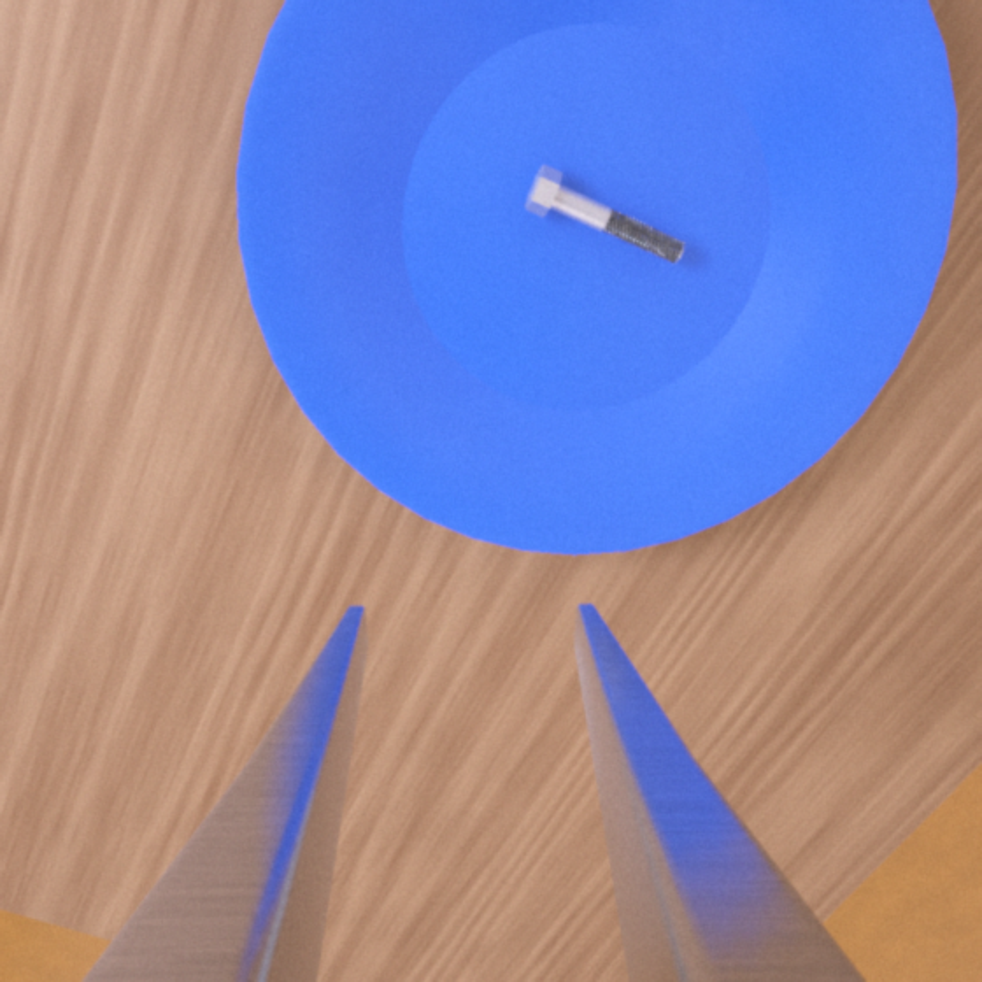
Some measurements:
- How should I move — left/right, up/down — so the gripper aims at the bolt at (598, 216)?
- Right by 3.1 centimeters, up by 5.7 centimeters.
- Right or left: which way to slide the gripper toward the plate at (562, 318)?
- Right.
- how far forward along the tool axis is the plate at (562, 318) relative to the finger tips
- 8.9 centimeters.
